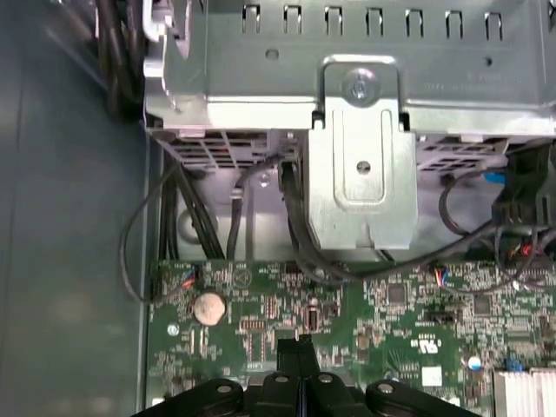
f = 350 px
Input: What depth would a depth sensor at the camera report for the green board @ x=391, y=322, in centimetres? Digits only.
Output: 22.7
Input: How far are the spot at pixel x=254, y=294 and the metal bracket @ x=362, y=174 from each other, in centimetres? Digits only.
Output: 11.5
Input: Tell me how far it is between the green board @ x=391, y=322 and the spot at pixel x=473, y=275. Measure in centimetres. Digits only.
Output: 6.5
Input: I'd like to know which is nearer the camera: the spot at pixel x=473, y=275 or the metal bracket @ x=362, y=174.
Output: metal bracket @ x=362, y=174
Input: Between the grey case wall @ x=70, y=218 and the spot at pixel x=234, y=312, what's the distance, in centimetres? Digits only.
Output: 12.0
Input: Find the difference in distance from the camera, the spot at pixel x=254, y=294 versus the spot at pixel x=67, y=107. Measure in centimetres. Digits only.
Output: 8.9
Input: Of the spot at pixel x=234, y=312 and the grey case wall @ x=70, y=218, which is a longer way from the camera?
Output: spot at pixel x=234, y=312
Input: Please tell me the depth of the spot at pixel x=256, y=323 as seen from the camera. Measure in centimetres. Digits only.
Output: 22.4
